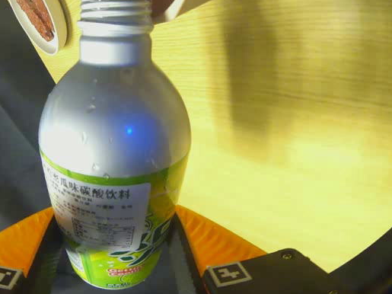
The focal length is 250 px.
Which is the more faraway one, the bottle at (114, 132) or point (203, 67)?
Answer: Point (203, 67)
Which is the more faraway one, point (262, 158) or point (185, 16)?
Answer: Point (262, 158)
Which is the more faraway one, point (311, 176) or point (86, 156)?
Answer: Point (311, 176)
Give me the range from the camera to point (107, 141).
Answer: Approx. 7.3 cm
